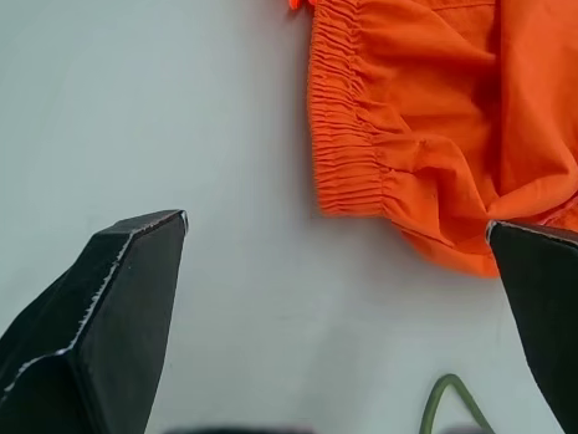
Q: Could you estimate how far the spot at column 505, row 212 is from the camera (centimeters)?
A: 18.6 cm from the camera.
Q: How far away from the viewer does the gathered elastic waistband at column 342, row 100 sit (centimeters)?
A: 18.4 cm.
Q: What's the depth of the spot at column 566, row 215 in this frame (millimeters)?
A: Estimated at 201 mm.
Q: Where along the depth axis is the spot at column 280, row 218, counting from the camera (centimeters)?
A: Depth: 18.4 cm.
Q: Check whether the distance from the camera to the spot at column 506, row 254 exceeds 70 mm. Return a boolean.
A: true
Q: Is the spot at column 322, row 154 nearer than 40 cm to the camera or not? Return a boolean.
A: true
